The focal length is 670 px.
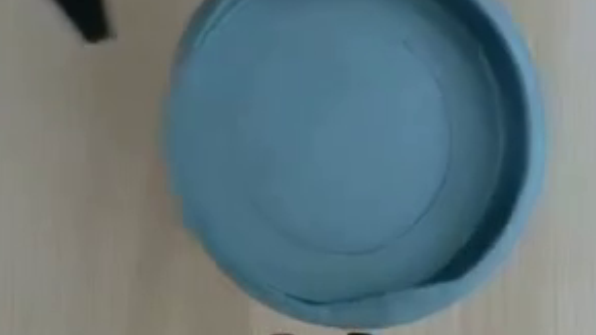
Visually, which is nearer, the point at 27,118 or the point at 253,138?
the point at 253,138

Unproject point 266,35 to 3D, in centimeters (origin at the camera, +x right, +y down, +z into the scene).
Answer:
(-0.5, -2.1, 11.0)

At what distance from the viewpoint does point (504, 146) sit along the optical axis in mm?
117

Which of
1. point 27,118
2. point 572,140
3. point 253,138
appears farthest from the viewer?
point 572,140

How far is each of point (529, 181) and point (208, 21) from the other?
0.194ft

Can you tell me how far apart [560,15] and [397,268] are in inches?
4.17

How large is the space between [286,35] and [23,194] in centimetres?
7.7

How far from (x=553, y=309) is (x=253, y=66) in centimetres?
11.7

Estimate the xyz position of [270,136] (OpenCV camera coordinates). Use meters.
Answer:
(-0.005, -0.005, 0.109)

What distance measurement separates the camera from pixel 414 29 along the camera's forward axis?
0.11 meters

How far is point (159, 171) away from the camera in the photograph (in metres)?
0.16

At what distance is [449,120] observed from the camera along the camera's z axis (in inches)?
4.50

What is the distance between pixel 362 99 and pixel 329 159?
0.036 ft

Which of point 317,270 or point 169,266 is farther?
point 169,266

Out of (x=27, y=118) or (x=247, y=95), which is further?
(x=27, y=118)

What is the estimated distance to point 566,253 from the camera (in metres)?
0.18

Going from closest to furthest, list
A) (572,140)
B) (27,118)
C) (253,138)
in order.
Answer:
(253,138), (27,118), (572,140)

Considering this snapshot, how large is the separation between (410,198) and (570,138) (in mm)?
90

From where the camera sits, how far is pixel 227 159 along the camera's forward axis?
0.353 ft

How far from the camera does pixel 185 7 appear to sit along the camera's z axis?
0.527 ft

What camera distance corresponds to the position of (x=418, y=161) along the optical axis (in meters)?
0.11

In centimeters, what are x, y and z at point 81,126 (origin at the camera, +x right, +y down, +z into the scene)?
(-5.0, -0.9, 15.3)

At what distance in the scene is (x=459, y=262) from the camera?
0.11m
